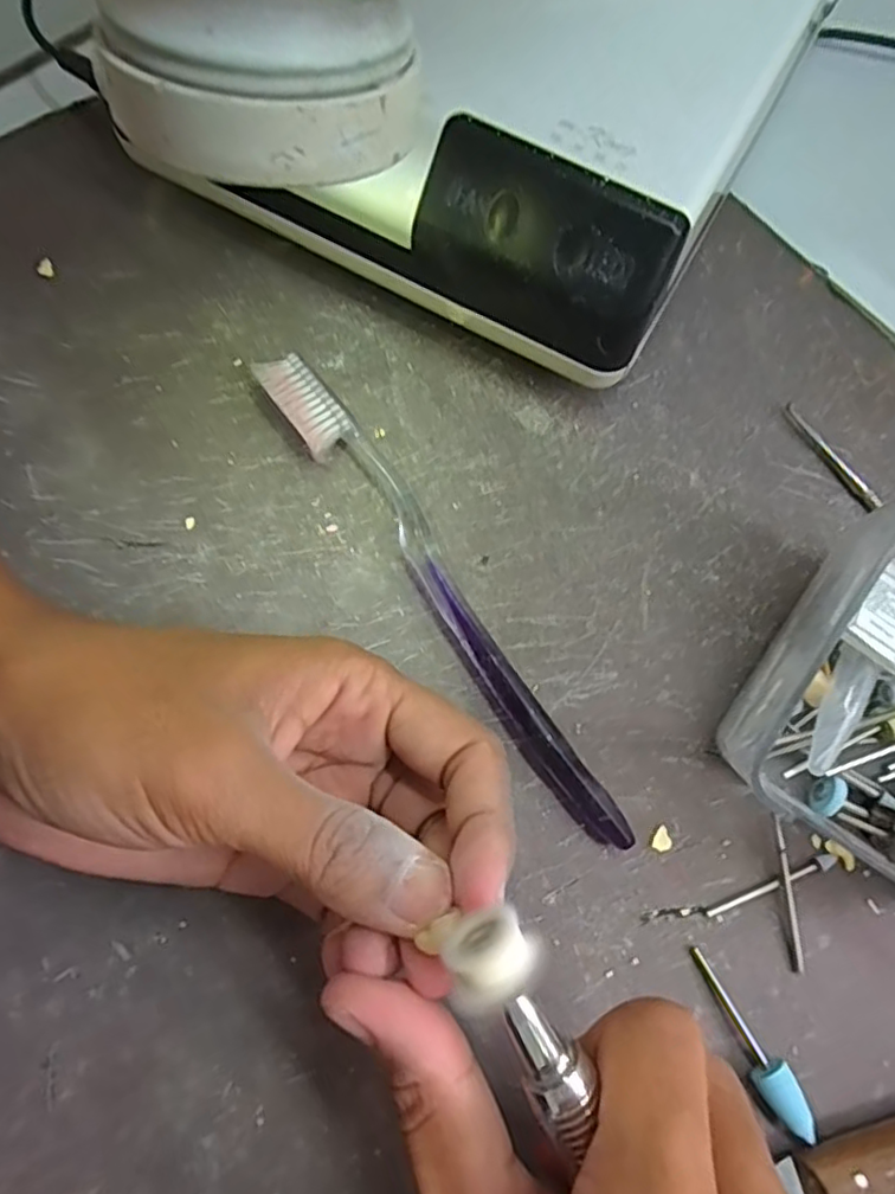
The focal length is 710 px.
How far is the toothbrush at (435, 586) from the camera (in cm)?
22.3
